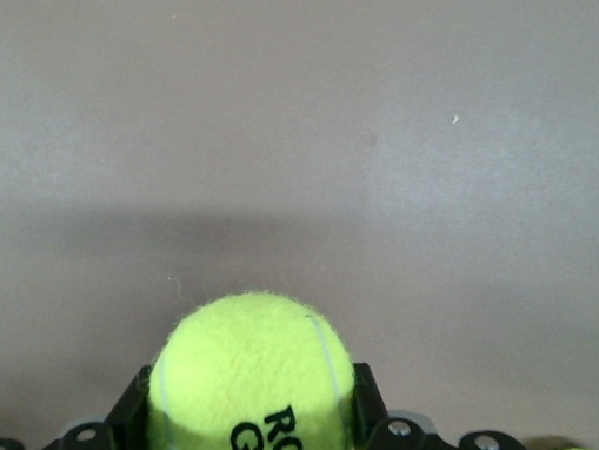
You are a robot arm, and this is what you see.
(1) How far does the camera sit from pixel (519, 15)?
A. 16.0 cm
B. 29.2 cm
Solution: B.
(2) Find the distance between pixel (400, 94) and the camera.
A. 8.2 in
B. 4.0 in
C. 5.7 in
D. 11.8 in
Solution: D.
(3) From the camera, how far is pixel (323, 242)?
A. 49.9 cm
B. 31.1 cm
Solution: B.
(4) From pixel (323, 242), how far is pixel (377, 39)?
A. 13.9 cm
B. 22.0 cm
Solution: A.
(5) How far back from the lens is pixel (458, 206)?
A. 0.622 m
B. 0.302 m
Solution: B.
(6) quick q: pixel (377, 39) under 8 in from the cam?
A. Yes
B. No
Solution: B.
